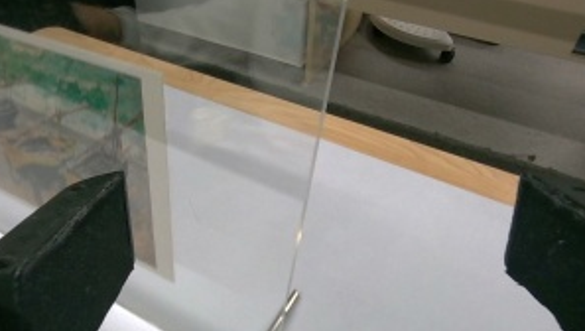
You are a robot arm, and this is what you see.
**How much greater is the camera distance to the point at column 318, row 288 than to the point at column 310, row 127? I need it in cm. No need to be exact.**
13 cm.

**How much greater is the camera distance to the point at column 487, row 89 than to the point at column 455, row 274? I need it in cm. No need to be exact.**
132 cm.

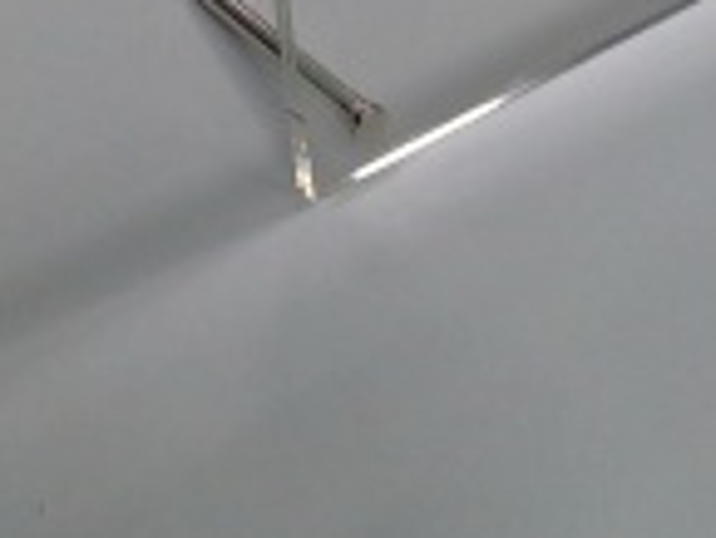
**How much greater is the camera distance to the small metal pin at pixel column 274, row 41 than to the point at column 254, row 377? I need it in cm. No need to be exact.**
4 cm.

